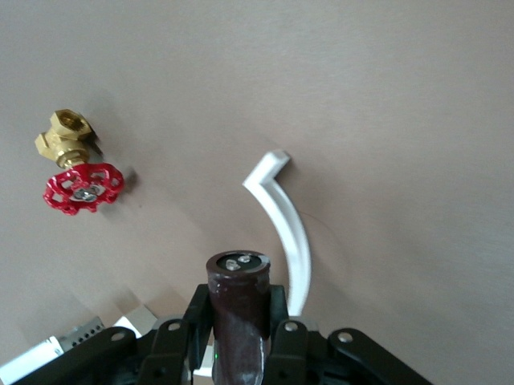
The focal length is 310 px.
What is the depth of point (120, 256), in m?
0.255
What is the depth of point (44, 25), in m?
0.236
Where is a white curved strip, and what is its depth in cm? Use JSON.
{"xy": [261, 184], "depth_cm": 18.7}
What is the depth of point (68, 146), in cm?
22.4
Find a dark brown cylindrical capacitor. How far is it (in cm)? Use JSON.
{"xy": [238, 274], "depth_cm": 13.4}
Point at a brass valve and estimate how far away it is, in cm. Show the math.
Pixel: (61, 144)
Opposite edges: (54, 160), (83, 117)
Apparent size = sqrt((83 - 54)**2 + (160 - 117)**2) = 52 px
Real size ~ 4.0 cm
Distance from the camera = focal length * real size / apparent size = 310 * 4.0 / 52 = 23.8 cm
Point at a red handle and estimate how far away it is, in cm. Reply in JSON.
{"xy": [86, 184], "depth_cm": 20.8}
